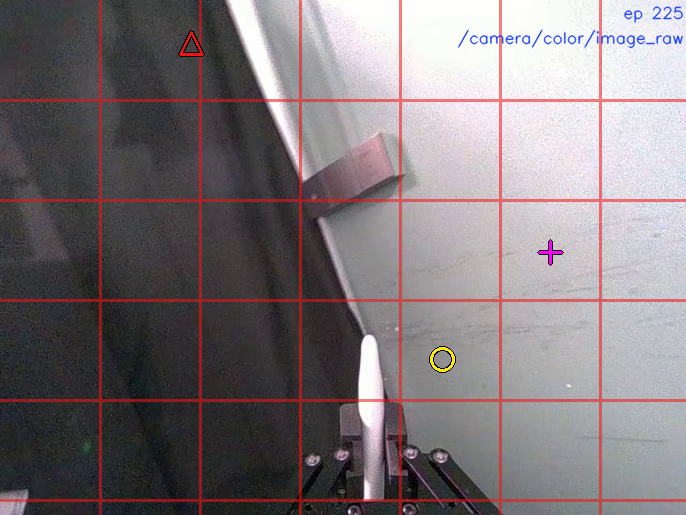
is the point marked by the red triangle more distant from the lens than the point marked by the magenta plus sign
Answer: Yep.
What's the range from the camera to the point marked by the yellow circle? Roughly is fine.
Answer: It's 85 centimeters away.
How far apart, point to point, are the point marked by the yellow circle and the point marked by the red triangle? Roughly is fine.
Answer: Around 86 centimeters.
